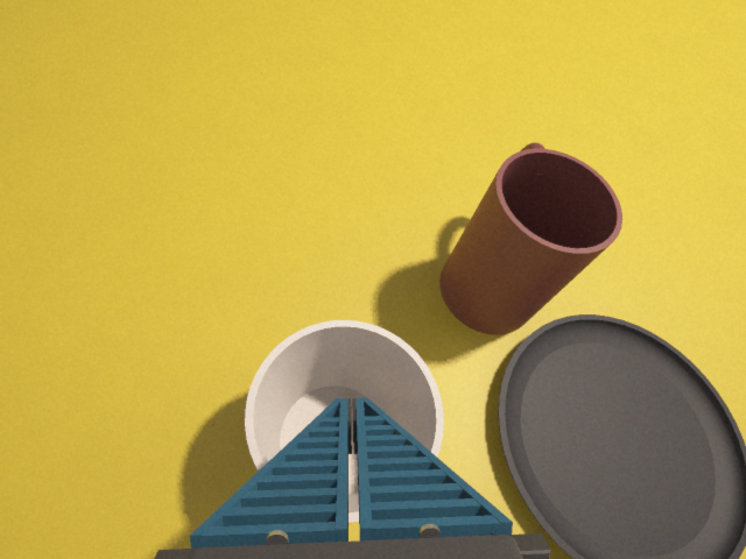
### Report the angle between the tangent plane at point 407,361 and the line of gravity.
about 8 degrees

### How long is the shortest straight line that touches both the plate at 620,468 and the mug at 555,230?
about 8 millimeters

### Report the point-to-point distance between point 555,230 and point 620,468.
about 151 millimeters

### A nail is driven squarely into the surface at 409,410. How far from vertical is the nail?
about 80 degrees

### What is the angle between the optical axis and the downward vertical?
about 31 degrees

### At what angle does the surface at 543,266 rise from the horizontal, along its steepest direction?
about 90 degrees

